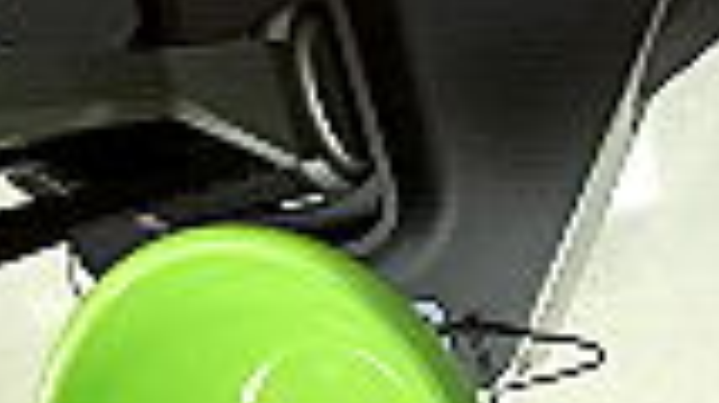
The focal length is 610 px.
| depth to the green bowl at x=258, y=399 (cm) | 18.0 |
| the spot at x=520, y=63 distance to camera (cm) | 39.0 |
| camera-to-spot at x=682, y=258 distance (cm) | 66.0 |
| depth at the spot at x=312, y=10 (cm) | 38.9 |
